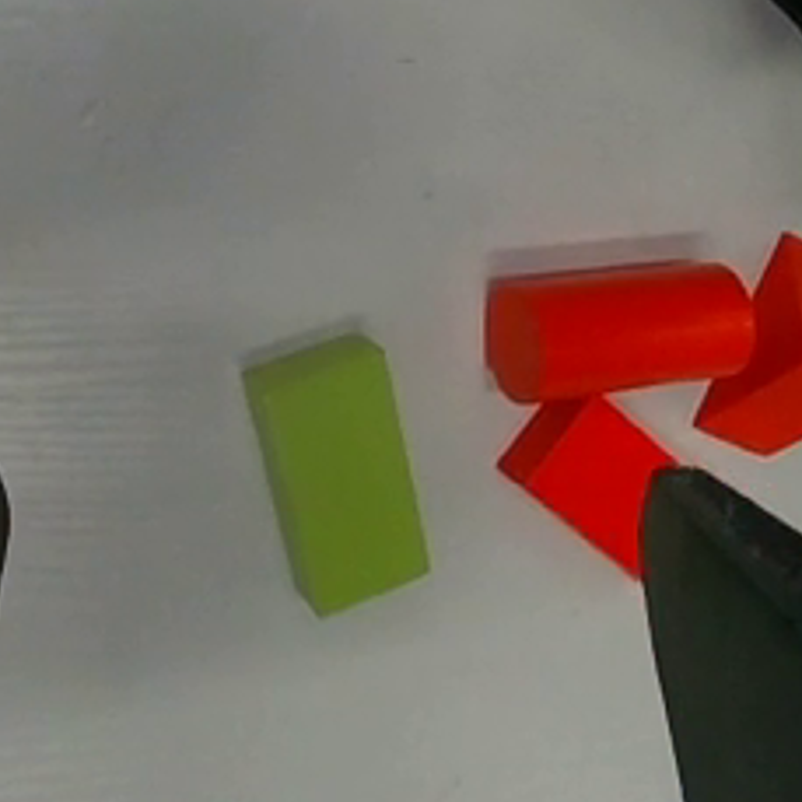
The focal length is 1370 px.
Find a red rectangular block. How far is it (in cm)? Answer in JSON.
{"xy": [583, 457], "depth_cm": 28.3}
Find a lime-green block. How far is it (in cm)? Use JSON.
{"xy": [327, 418], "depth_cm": 25.7}
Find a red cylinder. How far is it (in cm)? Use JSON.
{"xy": [607, 330], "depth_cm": 26.6}
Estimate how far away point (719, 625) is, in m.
0.118
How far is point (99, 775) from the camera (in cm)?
27.0
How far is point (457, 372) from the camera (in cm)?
27.9
